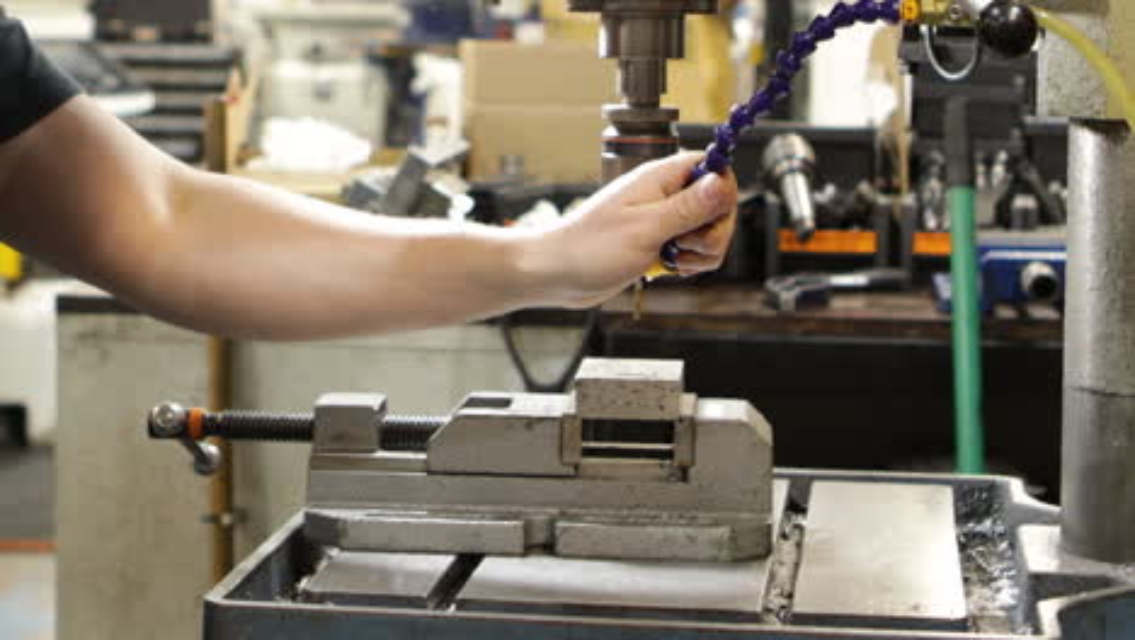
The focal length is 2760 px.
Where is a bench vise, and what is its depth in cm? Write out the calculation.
Location: (529, 471)
Opposite edges: (151, 432), (767, 476)
Size in the image = √((767 - 151)² + (476 - 432)²) = 618 px
True size ≈ 40.9 cm
Depth = focal length · true size / size in the image = 2760 · 40.9 / 618 = 182.7 cm
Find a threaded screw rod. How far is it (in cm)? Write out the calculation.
Location: (282, 427)
Opposite edges: (149, 423), (440, 427)
Size in the image = √((440 - 149)² + (427 - 423)²) = 291 px
True size ≈ 20.0 cm
Depth = focal length · true size / size in the image = 2760 · 20.0 / 291 = 189.7 cm
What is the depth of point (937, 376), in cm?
283.4
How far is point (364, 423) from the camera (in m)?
1.876
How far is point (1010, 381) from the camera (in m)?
2.838
